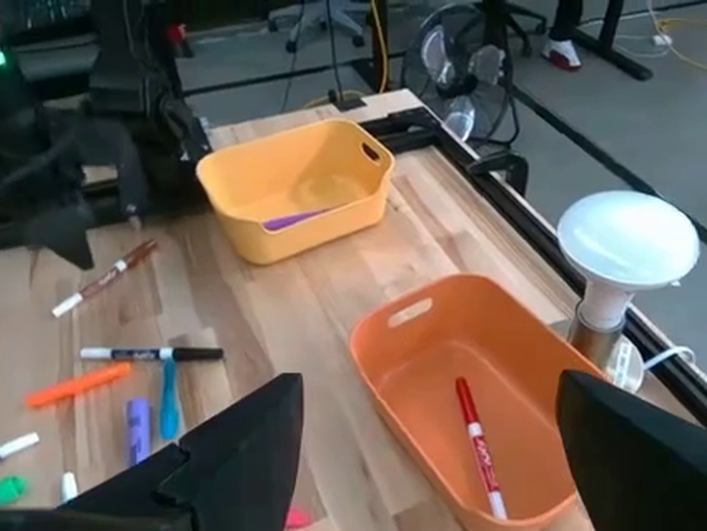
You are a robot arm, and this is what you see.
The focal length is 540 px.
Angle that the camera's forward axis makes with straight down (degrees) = 48
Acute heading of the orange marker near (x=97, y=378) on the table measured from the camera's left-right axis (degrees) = 24
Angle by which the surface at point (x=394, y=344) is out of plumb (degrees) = 7
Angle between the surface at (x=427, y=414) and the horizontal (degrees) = 1
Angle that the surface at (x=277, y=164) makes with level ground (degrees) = 86
